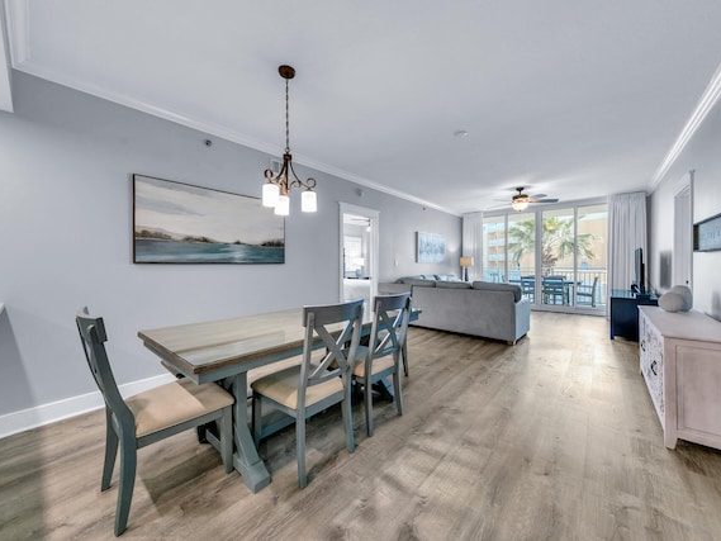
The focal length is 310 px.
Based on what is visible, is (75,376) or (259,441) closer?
(259,441)

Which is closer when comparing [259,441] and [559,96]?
[259,441]

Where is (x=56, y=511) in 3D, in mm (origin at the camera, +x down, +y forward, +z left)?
(1112, 1425, 1405)

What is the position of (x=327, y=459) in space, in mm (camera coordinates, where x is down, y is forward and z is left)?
(1091, 1794, 192)

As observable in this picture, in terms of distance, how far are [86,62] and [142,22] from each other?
0.70 m

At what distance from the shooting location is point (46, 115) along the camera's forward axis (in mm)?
2159

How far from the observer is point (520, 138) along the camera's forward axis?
3.27 meters

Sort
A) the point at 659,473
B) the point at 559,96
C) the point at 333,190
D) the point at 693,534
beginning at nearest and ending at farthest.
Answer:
the point at 693,534, the point at 659,473, the point at 559,96, the point at 333,190

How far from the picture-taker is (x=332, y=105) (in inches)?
103

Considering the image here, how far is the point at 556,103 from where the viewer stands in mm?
2566

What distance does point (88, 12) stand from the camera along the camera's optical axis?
5.40 ft

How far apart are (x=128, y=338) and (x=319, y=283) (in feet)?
7.00

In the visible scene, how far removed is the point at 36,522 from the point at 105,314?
1.41 meters

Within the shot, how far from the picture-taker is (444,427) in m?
2.15

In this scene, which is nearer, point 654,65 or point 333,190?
point 654,65

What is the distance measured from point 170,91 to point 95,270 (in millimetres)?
1491

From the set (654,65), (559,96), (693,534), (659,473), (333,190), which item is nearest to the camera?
(693,534)

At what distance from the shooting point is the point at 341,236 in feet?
14.5

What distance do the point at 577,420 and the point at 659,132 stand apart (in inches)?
118

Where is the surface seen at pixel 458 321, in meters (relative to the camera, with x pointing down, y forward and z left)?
(0.75, 4.58, -1.43)

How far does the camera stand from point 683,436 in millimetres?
1855

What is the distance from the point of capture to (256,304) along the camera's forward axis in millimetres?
3358

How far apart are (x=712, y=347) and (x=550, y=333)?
3.21 meters
